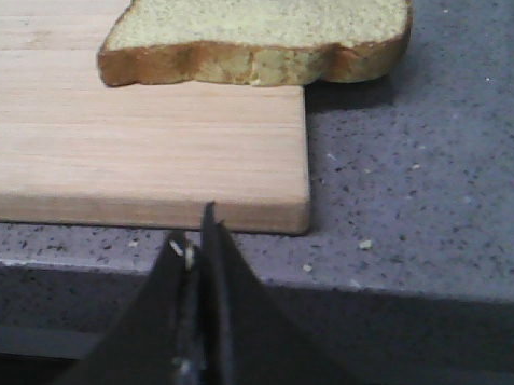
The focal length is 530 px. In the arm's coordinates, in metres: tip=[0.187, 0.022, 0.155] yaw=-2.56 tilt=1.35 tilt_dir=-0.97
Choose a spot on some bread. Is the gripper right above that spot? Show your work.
Bread: at (262, 19)
Spot straight below the gripper: (216, 380)
Gap right in the image ≈ 0.033 m
Gap up in the image ≈ 0.161 m
Image right, in the arm's axes = (cos(yaw), sin(yaw)) = (cos(-2.56), sin(-2.56)) = (-0.836, -0.549)
Image up, in the arm's axes = (-sin(yaw), cos(yaw)) = (0.549, -0.836)
Move = gap right × image right + gap up × image up = 0.033 × (-0.836, -0.549) + 0.161 × (0.549, -0.836) = (0.061, -0.153) m
New position = tip + move = (0.187, 0.022) + (0.061, -0.153) = (0.248, -0.131) m
Distance to move = √(0.061² + (-0.153)²) = 0.165 m
Lined up (within 0.02 m)? 0.165 ≥ 0.02, so no
